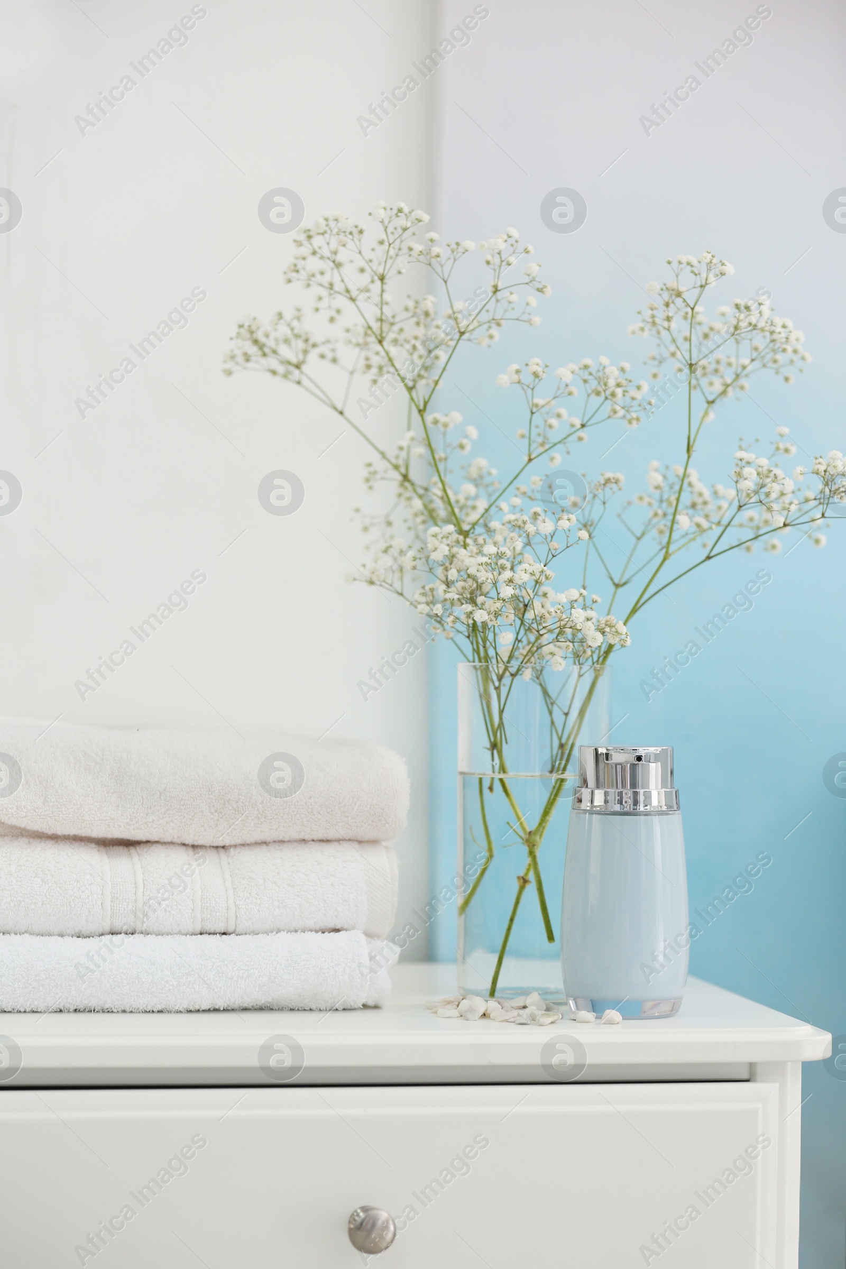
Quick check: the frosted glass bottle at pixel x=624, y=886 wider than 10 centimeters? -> no
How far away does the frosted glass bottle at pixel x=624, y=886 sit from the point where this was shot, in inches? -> about 34 inches
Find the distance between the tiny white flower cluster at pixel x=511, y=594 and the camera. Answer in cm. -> about 89 centimeters
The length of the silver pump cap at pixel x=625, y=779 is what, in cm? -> about 6 centimeters
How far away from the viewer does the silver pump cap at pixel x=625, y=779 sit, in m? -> about 0.87 meters
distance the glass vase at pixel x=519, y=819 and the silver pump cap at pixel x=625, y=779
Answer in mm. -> about 82 millimeters
